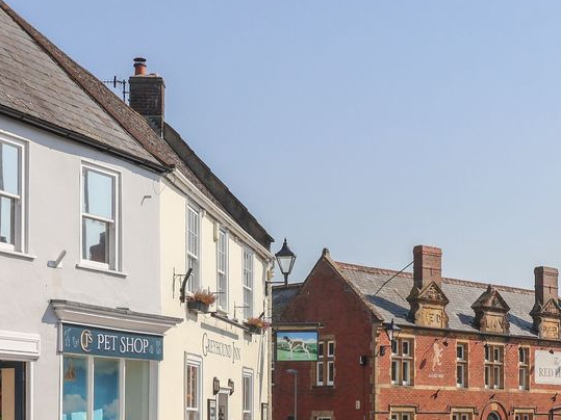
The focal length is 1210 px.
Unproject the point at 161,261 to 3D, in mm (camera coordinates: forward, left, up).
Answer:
(23578, 2320, -1008)

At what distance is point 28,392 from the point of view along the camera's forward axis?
1908 centimetres

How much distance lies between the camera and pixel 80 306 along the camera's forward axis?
2025cm

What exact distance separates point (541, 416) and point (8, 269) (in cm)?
5411

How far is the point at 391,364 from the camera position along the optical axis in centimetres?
5869

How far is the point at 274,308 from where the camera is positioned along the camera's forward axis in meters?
65.4

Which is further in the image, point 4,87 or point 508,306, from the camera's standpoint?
point 508,306

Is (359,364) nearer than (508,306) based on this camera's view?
Yes

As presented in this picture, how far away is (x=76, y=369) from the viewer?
2071cm

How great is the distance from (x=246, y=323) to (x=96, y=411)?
34.4 feet

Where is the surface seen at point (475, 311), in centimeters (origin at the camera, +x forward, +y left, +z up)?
(6608, -1049, -549)

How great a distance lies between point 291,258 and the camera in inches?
1234

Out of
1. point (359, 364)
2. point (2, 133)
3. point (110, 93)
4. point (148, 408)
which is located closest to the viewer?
point (2, 133)

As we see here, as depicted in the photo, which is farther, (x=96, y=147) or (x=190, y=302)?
(x=190, y=302)

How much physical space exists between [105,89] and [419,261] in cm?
3471

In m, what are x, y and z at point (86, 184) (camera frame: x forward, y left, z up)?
(21.17, 3.41, 0.45)

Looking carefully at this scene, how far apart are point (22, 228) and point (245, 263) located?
13769mm

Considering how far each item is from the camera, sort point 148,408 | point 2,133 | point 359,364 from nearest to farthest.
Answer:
point 2,133 < point 148,408 < point 359,364

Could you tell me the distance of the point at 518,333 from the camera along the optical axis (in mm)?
68045

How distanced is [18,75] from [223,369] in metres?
10.5

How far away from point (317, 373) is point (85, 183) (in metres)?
39.6

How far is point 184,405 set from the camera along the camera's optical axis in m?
24.7

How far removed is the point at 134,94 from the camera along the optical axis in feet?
112
